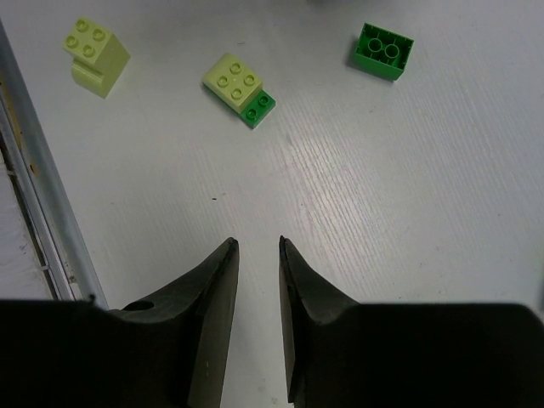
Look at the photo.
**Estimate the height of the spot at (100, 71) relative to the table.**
about 0.026 m

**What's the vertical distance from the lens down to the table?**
about 0.306 m

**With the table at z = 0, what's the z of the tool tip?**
about 0.156 m

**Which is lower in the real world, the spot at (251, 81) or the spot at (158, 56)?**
the spot at (158, 56)

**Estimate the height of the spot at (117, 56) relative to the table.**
about 0.017 m

